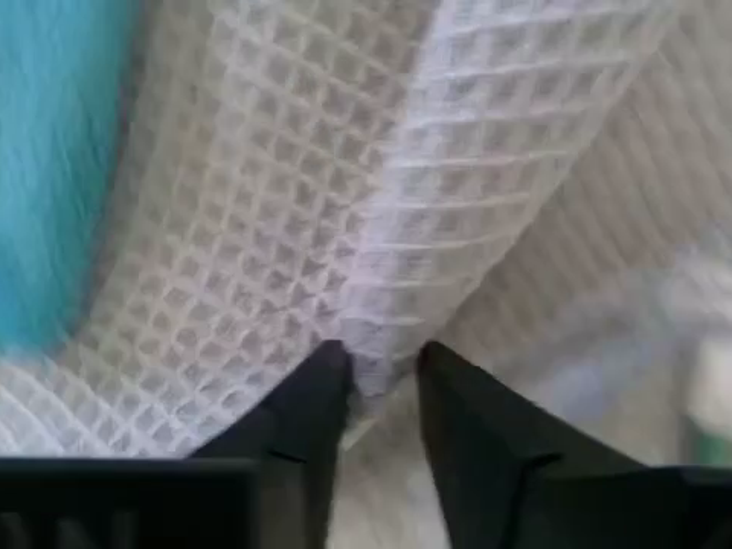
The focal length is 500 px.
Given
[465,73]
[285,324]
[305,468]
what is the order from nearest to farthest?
[305,468] < [465,73] < [285,324]

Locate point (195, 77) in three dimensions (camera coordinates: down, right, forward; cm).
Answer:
(-4.2, -3.7, 10.4)

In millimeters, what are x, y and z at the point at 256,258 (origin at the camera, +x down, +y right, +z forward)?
(-4, -24, 109)

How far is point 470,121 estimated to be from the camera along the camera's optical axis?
3.61 inches

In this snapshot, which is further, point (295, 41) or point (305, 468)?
point (295, 41)

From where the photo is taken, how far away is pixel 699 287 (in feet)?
0.400

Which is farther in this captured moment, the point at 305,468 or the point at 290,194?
the point at 290,194

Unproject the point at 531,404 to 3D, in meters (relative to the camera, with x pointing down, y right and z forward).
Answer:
(0.020, 0.025, 0.075)

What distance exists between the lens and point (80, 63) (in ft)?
0.307

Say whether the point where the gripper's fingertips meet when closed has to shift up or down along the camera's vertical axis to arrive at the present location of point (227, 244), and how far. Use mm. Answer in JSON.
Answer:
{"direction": "up", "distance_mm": 27}

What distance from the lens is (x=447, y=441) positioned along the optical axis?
0.082m

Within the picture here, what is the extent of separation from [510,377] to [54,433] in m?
0.113

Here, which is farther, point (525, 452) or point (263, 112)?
point (263, 112)

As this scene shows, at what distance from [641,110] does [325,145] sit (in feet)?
0.233

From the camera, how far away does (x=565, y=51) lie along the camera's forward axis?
9.3 centimetres

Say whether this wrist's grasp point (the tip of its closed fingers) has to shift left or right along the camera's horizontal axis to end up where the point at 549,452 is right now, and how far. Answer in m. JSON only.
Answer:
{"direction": "right", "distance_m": 0.019}

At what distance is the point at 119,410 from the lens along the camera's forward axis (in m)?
0.112

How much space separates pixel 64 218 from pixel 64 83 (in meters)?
0.028

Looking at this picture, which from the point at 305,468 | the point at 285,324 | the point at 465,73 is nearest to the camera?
the point at 305,468

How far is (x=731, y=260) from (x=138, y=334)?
0.463ft

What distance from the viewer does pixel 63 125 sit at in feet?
0.316

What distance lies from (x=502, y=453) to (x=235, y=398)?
69 millimetres

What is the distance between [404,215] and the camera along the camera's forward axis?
0.311ft

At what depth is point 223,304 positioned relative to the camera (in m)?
0.110

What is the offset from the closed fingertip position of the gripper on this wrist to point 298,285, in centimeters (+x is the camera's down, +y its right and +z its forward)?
(-1.8, -1.9, 0.0)

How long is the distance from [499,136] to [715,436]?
0.318 feet

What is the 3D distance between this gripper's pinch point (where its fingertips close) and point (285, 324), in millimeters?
24
